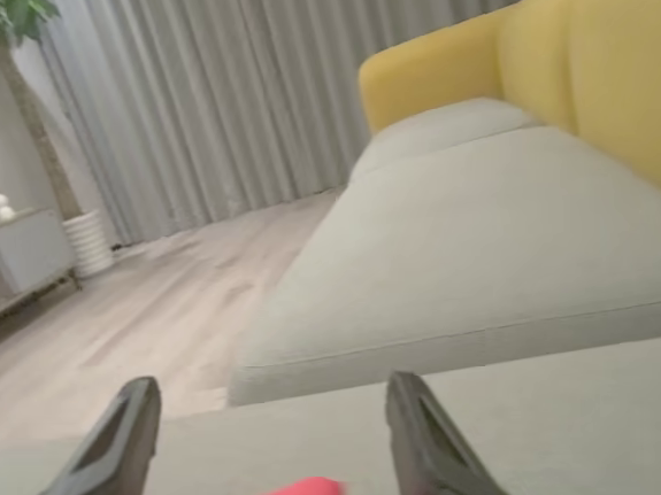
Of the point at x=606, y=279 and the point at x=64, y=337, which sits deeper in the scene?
The point at x=64, y=337

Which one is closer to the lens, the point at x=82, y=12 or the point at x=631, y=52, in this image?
The point at x=631, y=52

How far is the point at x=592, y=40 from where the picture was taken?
4.0 feet

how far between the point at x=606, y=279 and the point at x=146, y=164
12.1 feet

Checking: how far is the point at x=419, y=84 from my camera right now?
8.9 feet

